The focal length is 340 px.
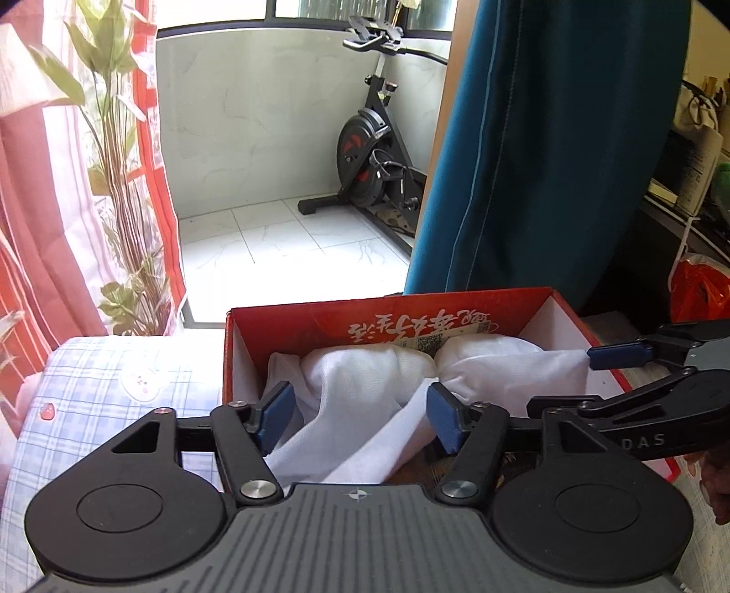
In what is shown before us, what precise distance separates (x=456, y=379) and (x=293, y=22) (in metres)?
1.851

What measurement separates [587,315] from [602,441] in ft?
1.856

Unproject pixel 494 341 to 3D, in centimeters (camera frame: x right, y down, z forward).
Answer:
(11.6, 2.9, 27.5)

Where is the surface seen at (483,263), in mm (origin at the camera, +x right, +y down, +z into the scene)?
(155, -55, 404)

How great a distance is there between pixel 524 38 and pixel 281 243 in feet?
4.478

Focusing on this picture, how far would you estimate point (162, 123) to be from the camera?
128.0cm

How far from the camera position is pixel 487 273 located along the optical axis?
41.7 centimetres

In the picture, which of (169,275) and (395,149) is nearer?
(169,275)

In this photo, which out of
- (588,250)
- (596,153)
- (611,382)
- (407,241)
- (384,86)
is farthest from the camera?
(407,241)

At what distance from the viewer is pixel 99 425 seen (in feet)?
0.869

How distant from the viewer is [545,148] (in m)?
0.304

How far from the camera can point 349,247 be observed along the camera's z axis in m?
1.500

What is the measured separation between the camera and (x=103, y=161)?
41.7 centimetres

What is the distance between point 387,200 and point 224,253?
2.559 ft

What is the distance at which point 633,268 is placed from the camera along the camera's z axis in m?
0.570

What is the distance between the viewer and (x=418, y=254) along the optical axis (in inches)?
18.75

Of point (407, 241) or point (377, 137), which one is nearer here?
point (377, 137)

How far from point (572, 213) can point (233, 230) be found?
151.4 centimetres

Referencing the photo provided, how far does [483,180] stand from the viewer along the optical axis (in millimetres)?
323

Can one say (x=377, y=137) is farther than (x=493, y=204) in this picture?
Yes

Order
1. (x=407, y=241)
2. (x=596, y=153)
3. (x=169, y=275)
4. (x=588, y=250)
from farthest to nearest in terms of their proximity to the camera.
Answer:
(x=407, y=241) > (x=169, y=275) > (x=588, y=250) > (x=596, y=153)

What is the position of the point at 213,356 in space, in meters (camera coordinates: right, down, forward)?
(-0.167, 0.056, 0.367)

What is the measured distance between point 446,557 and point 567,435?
0.197ft
